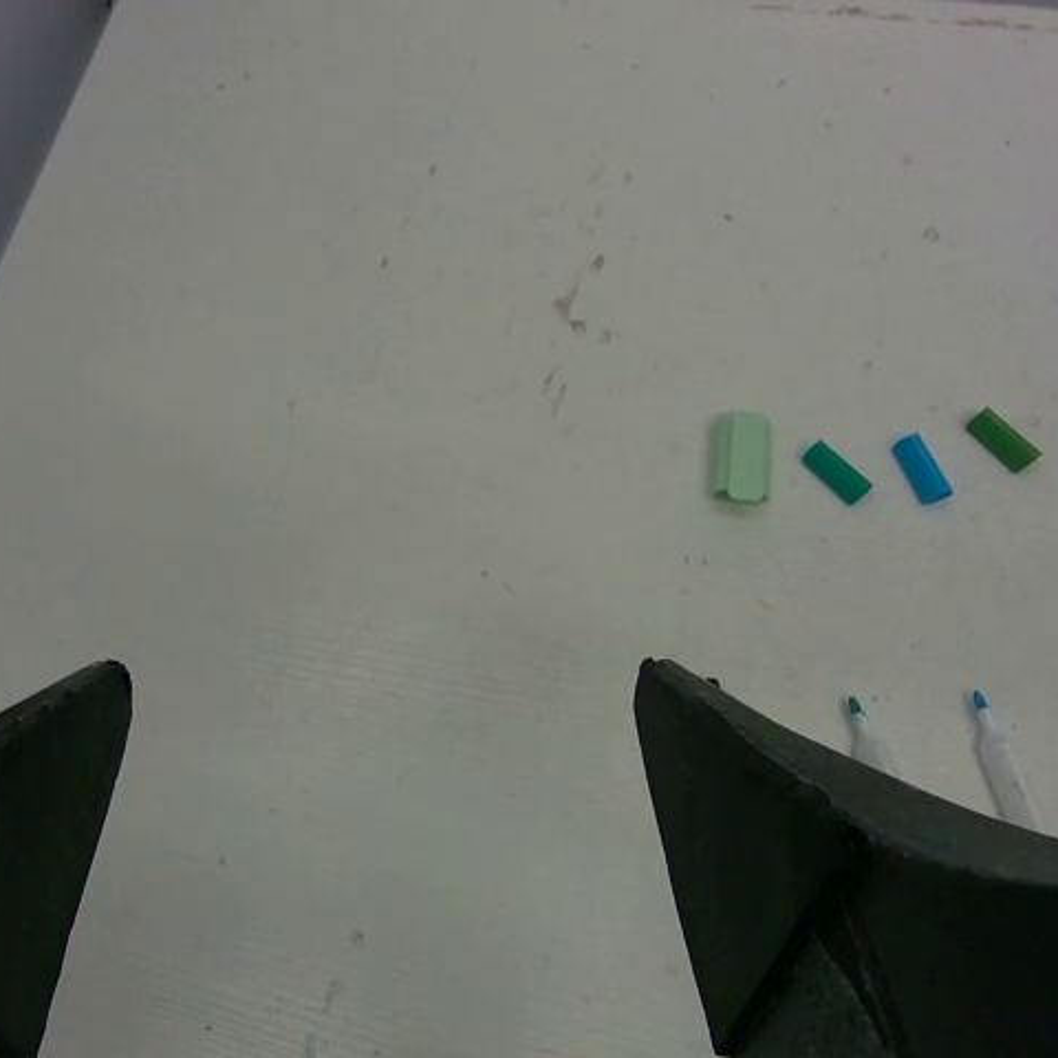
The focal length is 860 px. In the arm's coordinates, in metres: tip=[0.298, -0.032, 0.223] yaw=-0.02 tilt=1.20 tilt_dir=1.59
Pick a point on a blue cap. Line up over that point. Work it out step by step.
Blue cap: at (929, 483)
Going straight down, the gripper lands at: (464, 778)
Offset right in the picture ≈ 0.203 m
Offset up in the picture ≈ 0.121 m
Picture right, in the arm's axes = (cos(yaw), sin(yaw)) = (cos(-0.02), sin(-0.02)) = (1.000, -0.020)
Picture up, in the arm's axes = (-sin(yaw), cos(yaw)) = (0.020, 1.000)
Move = offset right * picture right + offset up * picture up = 0.203 * (1.000, -0.020) + 0.121 * (0.020, 1.000) = (0.205, 0.117) m
New position = tip + move = (0.298, -0.032) + (0.205, 0.117) = (0.503, 0.085) m
Distance to move = sqrt(0.205^2 + 0.117^2) = 0.236 m
Already lined up (within 0.02 m)? 0.236 >= 0.02, so no
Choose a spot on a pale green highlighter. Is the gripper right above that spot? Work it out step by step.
Pale green highlighter: at (739, 479)
Going straight down, the gripper lands at: (464, 778)
Offset right in the picture ≈ 0.120 m
Offset up in the picture ≈ 0.122 m
Picture right, in the arm's axes = (cos(yaw), sin(yaw)) = (cos(-0.02), sin(-0.02)) = (1.000, -0.020)
Picture up, in the arm's axes = (-sin(yaw), cos(yaw)) = (0.020, 1.000)
Move = offset right * picture right + offset up * picture up = 0.120 * (1.000, -0.020) + 0.122 * (0.020, 1.000) = (0.122, 0.120) m
New position = tip + move = (0.298, -0.032) + (0.122, 0.120) = (0.420, 0.088) m
Distance to move = sqrt(0.122^2 + 0.120^2) = 0.171 m
Lined up (within 0.02 m)? 0.171 >= 0.02, so no
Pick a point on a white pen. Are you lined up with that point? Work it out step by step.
White pen: at (1003, 770)
Going straight down, the gripper lands at: (464, 778)
Offset right in the picture ≈ 0.211 m
Offset up in the picture ≈ 0.001 m
Picture right, in the arm's axes = (cos(yaw), sin(yaw)) = (cos(-0.02), sin(-0.02)) = (1.000, -0.020)
Picture up, in the arm's axes = (-sin(yaw), cos(yaw)) = (0.020, 1.000)
Move = offset right * picture right + offset up * picture up = 0.211 * (1.000, -0.020) + 0.001 * (0.020, 1.000) = (0.211, -0.003) m
New position = tip + move = (0.298, -0.032) + (0.211, -0.003) = (0.509, -0.035) m
Distance to move = sqrt(0.211^2 + (-0.003)^2) = 0.211 m
Lined up (within 0.02 m)? 0.211 >= 0.02, so no
